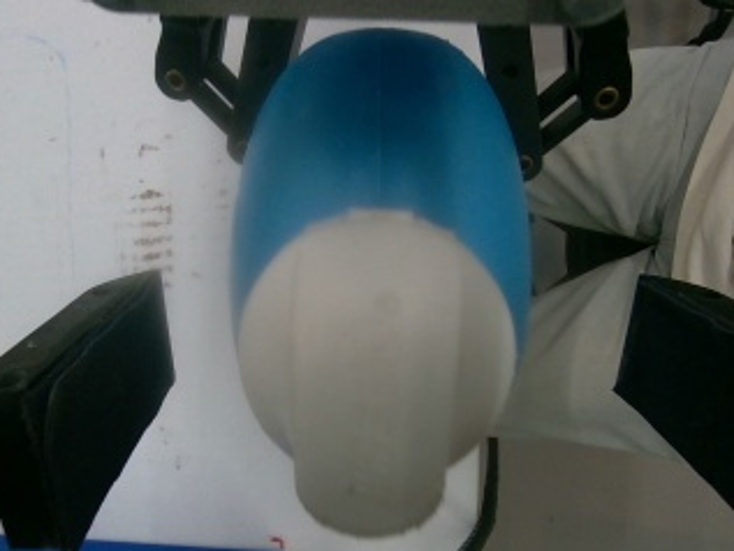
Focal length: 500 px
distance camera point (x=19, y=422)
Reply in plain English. Its depth is about 2.6 inches.
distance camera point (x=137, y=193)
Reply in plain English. Its depth is about 14.2 inches.
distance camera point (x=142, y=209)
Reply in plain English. Its depth is about 14.2 inches.
